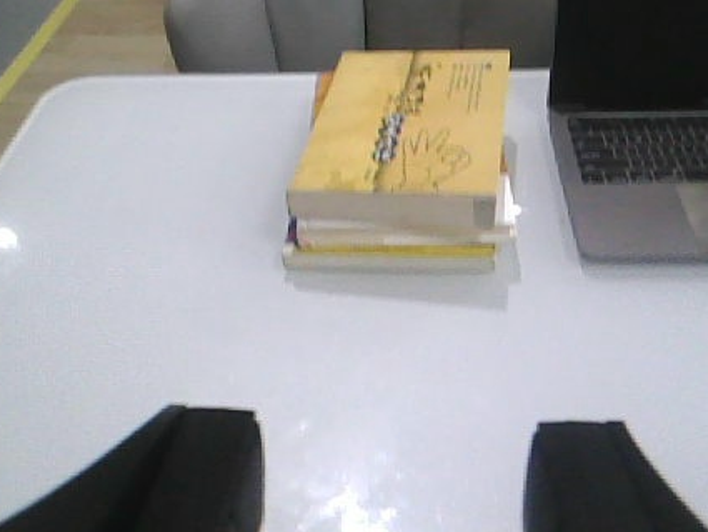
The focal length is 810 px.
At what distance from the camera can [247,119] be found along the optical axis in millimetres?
757

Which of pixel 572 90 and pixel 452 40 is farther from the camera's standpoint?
pixel 452 40

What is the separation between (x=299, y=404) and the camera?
0.500m

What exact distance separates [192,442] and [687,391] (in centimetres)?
44.3

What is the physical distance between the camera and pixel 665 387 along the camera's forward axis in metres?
0.489

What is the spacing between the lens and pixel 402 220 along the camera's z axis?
1.847 feet

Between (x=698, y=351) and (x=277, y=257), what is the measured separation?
298 mm

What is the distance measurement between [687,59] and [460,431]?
417 millimetres

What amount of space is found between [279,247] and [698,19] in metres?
0.400

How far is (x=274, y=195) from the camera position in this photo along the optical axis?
66.5 centimetres

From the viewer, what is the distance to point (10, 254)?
0.628 meters

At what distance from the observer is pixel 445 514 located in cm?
43.4

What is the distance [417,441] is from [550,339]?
119 millimetres

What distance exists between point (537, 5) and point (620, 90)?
0.274 meters

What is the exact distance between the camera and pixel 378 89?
0.658 meters

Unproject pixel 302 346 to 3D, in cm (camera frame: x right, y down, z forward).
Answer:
(-3.4, 5.2, 53.6)

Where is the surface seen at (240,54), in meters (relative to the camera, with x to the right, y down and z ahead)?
(-0.135, -0.254, 1.000)

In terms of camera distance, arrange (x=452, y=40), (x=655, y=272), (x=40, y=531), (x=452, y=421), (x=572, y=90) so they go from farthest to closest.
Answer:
1. (x=452, y=40)
2. (x=572, y=90)
3. (x=655, y=272)
4. (x=452, y=421)
5. (x=40, y=531)

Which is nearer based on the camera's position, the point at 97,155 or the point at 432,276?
the point at 432,276

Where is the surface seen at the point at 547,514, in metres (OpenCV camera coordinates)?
(0.023, 0.030, 0.096)

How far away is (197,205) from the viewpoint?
660 millimetres

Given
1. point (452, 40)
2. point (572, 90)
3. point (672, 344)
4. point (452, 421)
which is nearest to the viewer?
point (452, 421)

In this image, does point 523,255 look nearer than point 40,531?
No
